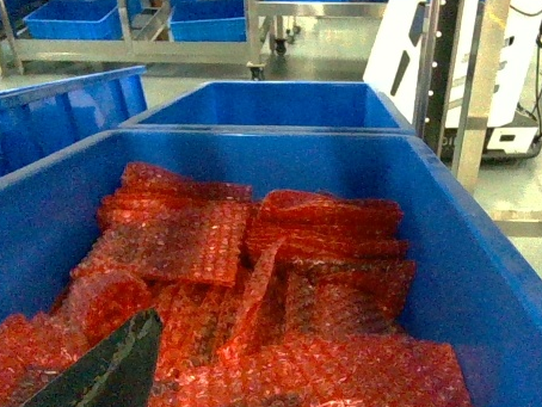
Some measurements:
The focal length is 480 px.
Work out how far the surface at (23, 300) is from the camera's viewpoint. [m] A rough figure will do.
About 0.38 metres.
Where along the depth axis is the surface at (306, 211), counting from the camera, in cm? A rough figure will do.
About 46 centimetres.
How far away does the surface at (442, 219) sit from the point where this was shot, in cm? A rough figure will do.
About 35 centimetres.
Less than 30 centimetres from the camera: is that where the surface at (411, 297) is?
No.
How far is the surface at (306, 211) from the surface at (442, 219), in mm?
About 142 millimetres.
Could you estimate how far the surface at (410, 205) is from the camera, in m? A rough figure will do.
About 0.45 metres.
